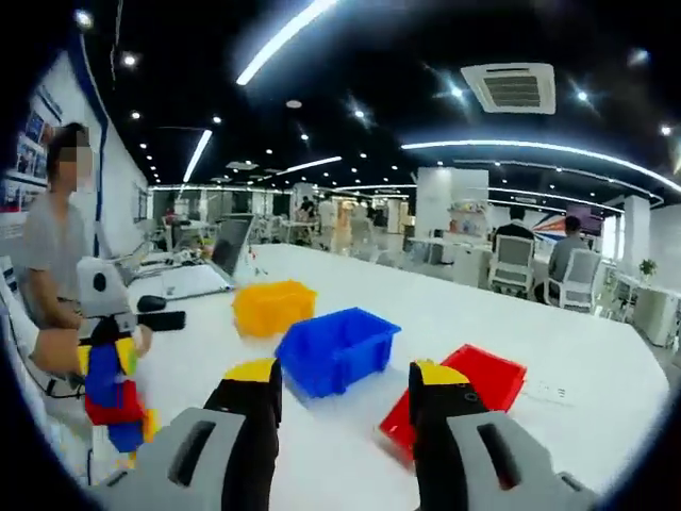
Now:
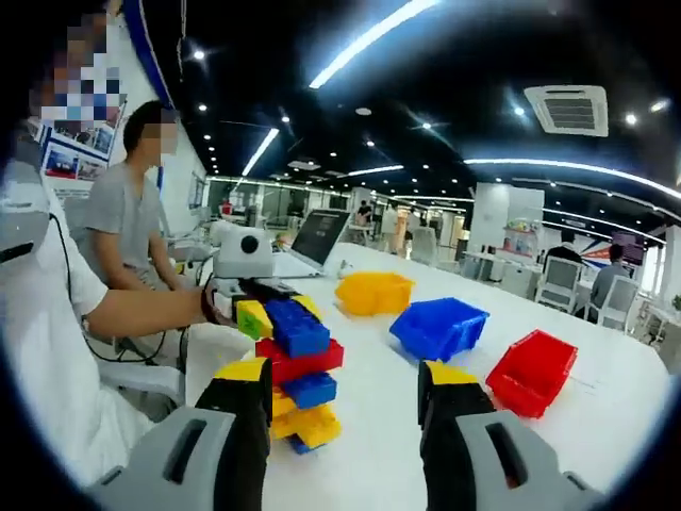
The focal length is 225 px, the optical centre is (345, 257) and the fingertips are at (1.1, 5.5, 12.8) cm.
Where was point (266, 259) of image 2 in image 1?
[118, 294]
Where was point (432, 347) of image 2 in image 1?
[320, 378]
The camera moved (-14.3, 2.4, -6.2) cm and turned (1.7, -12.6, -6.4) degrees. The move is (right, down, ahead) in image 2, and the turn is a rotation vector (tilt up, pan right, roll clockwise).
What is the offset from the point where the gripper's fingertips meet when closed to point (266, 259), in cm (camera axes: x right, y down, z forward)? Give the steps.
Same point in image 1: (118, 294)
Lens distortion: too large to triangulate
Depth by eye ≈ 27.5 cm
Right of the camera ≈ -10.1 cm
Down from the camera ≈ 0.2 cm
Offset = (right, down, depth) − fingertips = (-10.1, 0.2, 27.5) − (1.1, 5.5, 12.8) = (-11.2, -5.3, 14.7) cm
Between the fingers? no
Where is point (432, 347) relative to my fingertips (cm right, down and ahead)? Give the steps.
Same point in image 1: (320, 378)
Lens distortion: too large to triangulate
Depth by eye ≈ 31.8 cm
Right of the camera ≈ 13.8 cm
Down from the camera ≈ 14.3 cm
Offset = (right, down, depth) − fingertips = (13.8, 14.3, 31.8) − (1.1, 5.5, 12.8) = (12.7, 8.8, 19.0) cm
Between the fingers? no
